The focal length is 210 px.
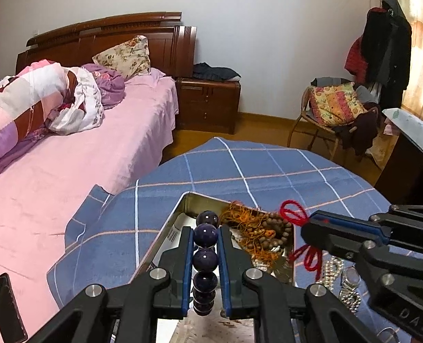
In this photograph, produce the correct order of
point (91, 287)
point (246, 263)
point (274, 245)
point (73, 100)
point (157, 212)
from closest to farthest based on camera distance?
point (91, 287) → point (246, 263) → point (274, 245) → point (157, 212) → point (73, 100)

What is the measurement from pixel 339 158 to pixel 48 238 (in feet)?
6.488

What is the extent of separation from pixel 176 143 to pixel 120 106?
0.637 metres

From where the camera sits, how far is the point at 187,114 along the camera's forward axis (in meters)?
1.750

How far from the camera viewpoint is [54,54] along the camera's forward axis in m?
1.422

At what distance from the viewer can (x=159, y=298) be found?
0.066m

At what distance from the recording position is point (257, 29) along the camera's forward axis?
5.487 feet

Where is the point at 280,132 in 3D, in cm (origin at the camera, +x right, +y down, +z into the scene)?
(70.8, -41.0, 207.5)

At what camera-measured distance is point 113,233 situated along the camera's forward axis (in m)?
0.244

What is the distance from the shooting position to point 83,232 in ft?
1.247

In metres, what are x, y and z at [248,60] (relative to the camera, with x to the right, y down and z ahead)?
(0.370, -1.101, 1.864)

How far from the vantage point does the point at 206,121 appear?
1801 mm

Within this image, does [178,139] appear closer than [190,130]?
Yes

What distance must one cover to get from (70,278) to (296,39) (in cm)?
237.2

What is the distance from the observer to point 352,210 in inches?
13.21

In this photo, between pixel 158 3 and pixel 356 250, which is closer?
pixel 356 250

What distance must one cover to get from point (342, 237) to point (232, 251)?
6.9 cm

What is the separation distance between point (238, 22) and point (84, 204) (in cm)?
198.9

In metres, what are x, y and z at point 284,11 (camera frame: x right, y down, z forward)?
(0.734, -1.582, 1.543)

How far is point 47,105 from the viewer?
0.659 m

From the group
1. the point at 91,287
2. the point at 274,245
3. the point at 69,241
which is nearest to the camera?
the point at 91,287

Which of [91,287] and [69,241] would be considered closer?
[91,287]

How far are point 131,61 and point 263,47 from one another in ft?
4.104
